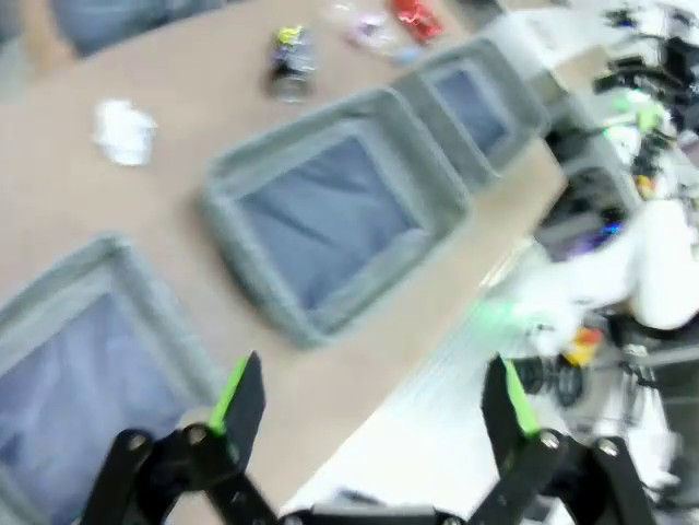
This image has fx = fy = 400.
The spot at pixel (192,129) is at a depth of 43.5 cm.
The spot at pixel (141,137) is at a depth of 38.8 cm.
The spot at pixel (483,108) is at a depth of 71.0 cm.
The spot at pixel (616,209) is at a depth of 155.1 cm.
